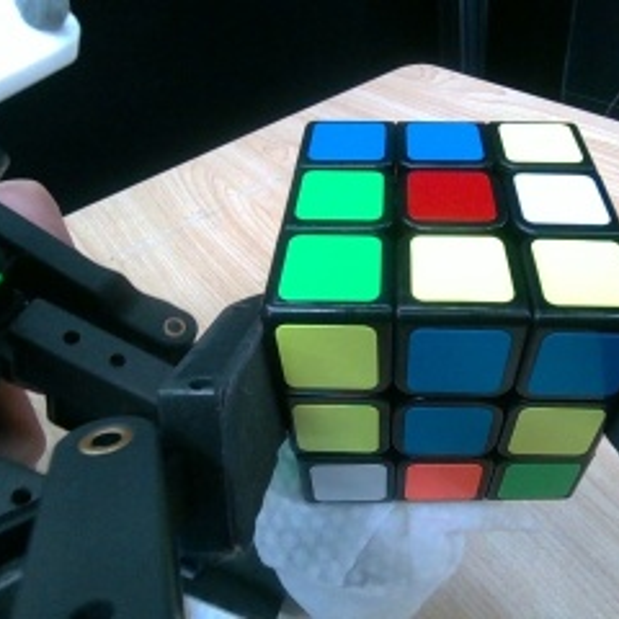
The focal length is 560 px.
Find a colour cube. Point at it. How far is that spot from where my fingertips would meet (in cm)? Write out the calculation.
Where the fingertips would meet: at (432, 341), depth ≈ 11.2 cm
Colour cube: at (462, 321), depth ≈ 7.1 cm
Ahead = object depth - fingertip depth = 7.1 - 11.2 = -4.1 cm
Right of the fingertips ≈ 0.1 cm
Down from the fingertips ≈ -0.5 cm
Straight-line distance = √(ahead² + right² + down²) = √((-4.1)² + 0.1² + (-0.5)²) = 4.1 cm
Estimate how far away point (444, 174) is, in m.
0.09
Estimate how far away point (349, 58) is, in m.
1.16
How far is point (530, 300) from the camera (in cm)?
7.3
